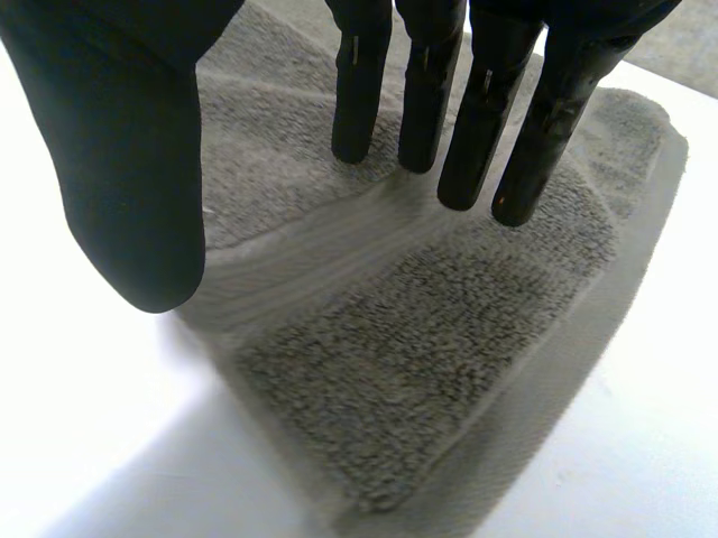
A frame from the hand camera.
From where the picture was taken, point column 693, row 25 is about 52.9 cm away.
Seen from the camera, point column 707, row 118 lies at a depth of 48.3 cm.
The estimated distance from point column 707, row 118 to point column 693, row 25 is 13.6 cm.
